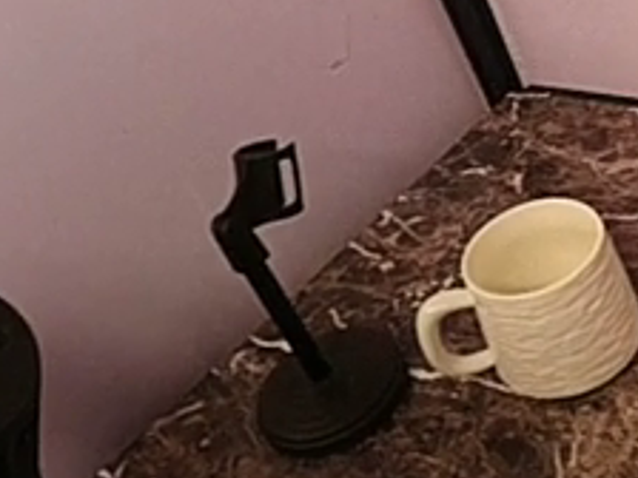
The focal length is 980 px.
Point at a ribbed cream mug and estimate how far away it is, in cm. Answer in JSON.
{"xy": [542, 300], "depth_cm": 53.0}
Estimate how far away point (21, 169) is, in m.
0.72
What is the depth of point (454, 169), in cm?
83.6
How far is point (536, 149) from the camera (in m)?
0.80
